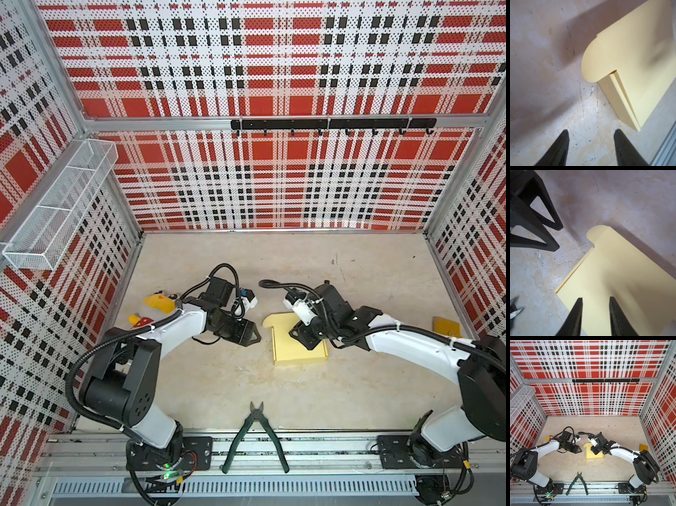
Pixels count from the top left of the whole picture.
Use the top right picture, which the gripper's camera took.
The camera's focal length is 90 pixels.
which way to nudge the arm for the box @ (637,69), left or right Right
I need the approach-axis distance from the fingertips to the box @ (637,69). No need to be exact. 6 cm
